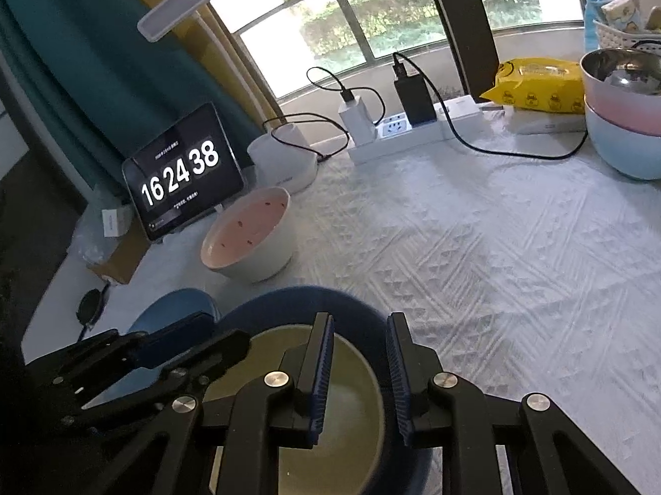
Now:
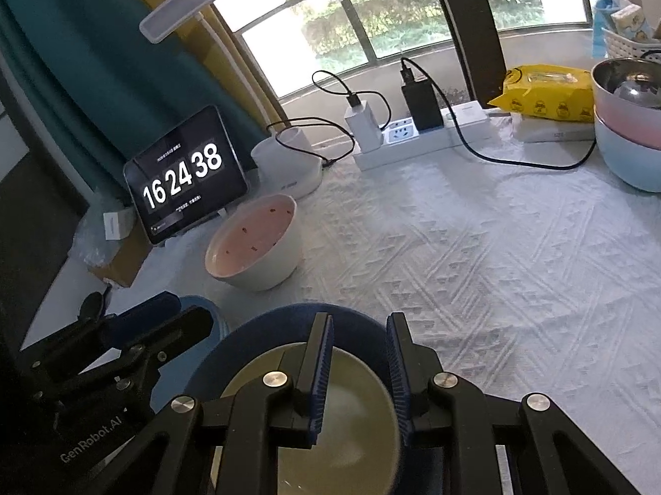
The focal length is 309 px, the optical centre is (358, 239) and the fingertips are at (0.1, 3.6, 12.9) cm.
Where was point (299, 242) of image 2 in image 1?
[294, 234]
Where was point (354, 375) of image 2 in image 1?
[343, 358]
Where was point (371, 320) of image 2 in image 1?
[357, 300]
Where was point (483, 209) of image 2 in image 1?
[475, 198]
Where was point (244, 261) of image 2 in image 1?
[239, 253]
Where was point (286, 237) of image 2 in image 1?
[280, 229]
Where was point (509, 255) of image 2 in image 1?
[501, 243]
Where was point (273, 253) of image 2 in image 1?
[267, 245]
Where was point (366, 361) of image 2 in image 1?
[353, 342]
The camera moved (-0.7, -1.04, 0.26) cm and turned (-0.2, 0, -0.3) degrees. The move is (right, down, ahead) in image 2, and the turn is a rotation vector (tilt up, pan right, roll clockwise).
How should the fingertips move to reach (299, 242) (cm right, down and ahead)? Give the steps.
Same point in image 1: (294, 234)
Lens distortion: small
Corrected for the turn = (294, 234) rotated by (0.2, 0, 0.3) degrees = (294, 233)
Shift in y = 233 - 242 = -9 px, too small to triangulate
Depth by eye ≈ 31.1 cm
Right of the camera = (x - centre x) * depth / focal length = (299 - 358) * 31.1 / 309 = -5.9 cm
Down from the camera = (y - centre y) * depth / focal length = (242 - 239) * 31.1 / 309 = 0.3 cm
From the fingertips = (right, down, depth) - fingertips = (-5.9, 0.3, 31.1) - (0.1, 3.6, 12.9) = (-6.0, -3.3, 18.2) cm
Would closing now pinch that exact spot? no
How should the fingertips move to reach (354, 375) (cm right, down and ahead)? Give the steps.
Same point in image 1: (343, 358)
Lens distortion: too large to triangulate
Depth by eye ≈ 14.7 cm
Right of the camera ≈ -0.2 cm
Down from the camera ≈ 6.9 cm
From the fingertips = (right, down, depth) - fingertips = (-0.2, 6.9, 14.7) - (0.1, 3.6, 12.9) = (-0.3, 3.3, 1.8) cm
Would closing now pinch that exact spot? no
